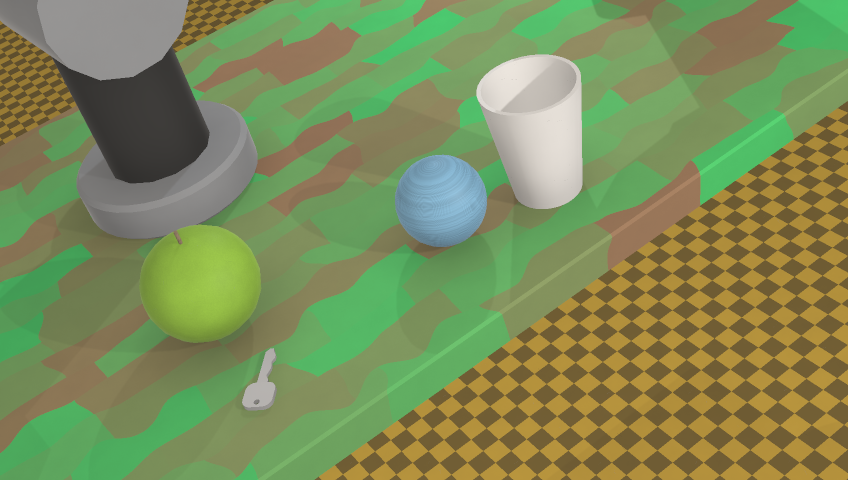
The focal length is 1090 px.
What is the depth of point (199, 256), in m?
0.705
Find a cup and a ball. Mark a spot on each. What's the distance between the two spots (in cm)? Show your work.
Cup: pixel (539, 135), depth ≈ 72.1 cm
Ball: pixel (441, 200), depth ≈ 72.3 cm
Gap across the image ≈ 7.8 cm
Depth gap = 72.3 - 72.1 = 0.2 cm
Total distance = √(gap across the image² + depth gap²) = √(7.8² + 0.2²) = 7.8 cm
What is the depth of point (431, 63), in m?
0.952
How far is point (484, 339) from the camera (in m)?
0.709
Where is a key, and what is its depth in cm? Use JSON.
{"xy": [262, 387], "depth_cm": 70.0}
